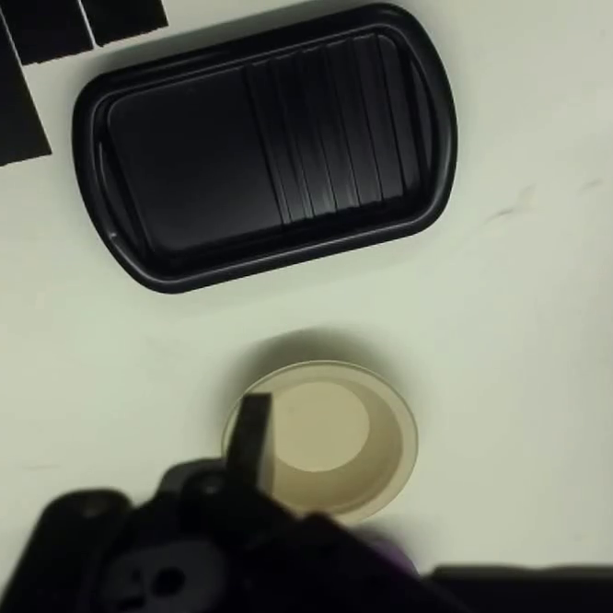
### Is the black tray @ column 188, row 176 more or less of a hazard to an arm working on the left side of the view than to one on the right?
more

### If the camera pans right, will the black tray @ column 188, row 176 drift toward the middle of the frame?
no

